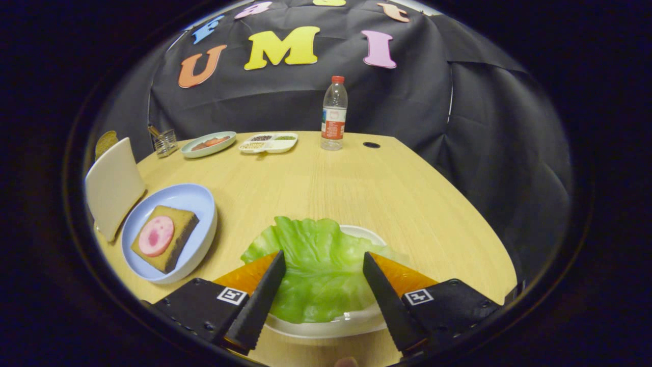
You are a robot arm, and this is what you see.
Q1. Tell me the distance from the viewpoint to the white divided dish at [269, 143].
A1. 0.457 metres

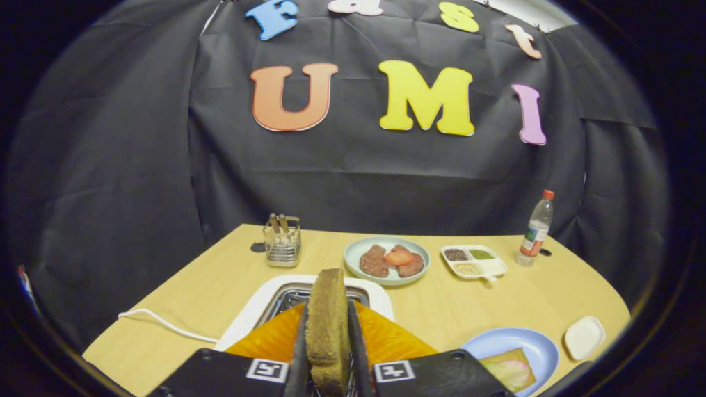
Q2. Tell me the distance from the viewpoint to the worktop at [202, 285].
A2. 0.363 metres

